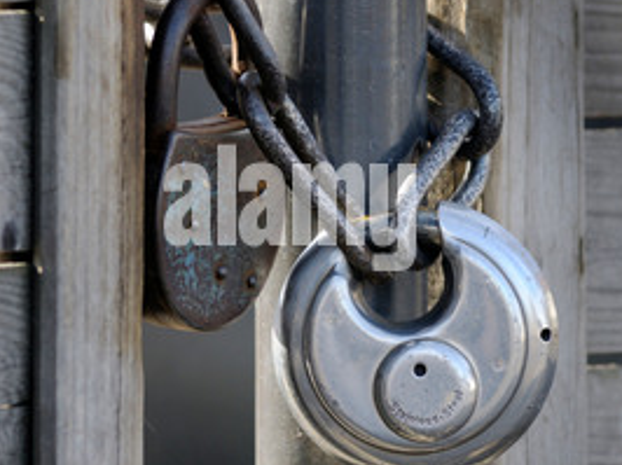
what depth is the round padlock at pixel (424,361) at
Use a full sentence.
Measured from the camera, the round padlock at pixel (424,361) is 0.671 metres away.
